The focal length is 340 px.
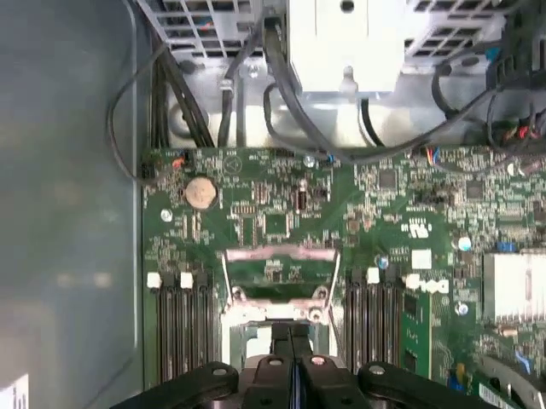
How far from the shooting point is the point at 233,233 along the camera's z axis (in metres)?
0.223

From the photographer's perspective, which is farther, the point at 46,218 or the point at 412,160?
the point at 412,160

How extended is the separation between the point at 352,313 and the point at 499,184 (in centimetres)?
13.0

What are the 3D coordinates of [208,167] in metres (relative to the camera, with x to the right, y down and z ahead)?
(-0.041, -0.027, 0.224)

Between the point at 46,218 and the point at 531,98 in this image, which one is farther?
the point at 531,98

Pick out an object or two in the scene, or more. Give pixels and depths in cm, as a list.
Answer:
- white bracket (345,43): 14.1 cm

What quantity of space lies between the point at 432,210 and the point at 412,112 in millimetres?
70

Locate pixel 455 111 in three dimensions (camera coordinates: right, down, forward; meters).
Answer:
(0.115, -0.061, 0.209)

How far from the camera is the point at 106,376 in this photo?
18.0 centimetres

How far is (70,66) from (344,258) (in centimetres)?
18.2

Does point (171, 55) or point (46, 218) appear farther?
point (171, 55)

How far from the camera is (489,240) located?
22.2 centimetres

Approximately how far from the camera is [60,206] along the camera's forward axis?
5.50 inches

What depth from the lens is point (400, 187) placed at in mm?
223

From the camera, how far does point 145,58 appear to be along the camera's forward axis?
0.224 meters

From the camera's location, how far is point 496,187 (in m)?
0.222

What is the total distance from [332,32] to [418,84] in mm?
125

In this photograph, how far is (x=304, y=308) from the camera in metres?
0.212
